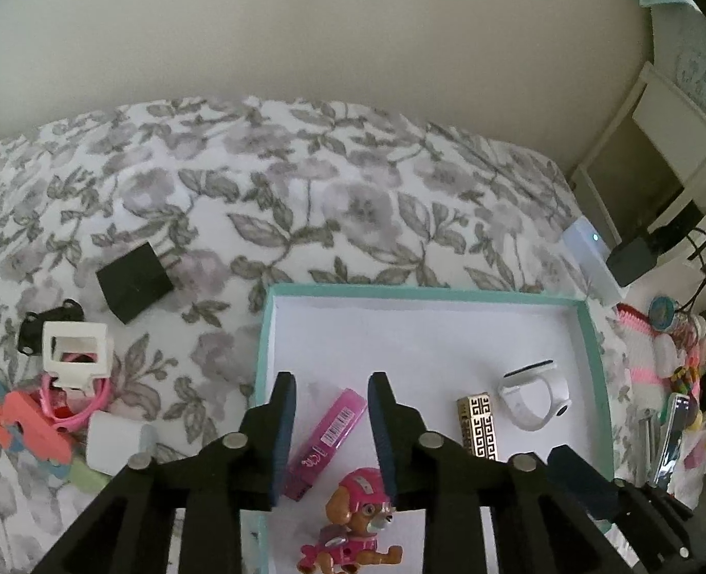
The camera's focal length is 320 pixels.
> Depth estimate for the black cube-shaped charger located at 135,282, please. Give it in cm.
about 18.4 cm
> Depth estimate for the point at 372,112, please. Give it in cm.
about 37.0 cm
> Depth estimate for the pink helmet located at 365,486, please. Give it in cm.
about 14.5 cm
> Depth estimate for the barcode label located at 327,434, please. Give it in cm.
about 17.6 cm
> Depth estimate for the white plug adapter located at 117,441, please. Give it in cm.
about 13.4 cm
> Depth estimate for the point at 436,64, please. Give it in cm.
about 35.1 cm
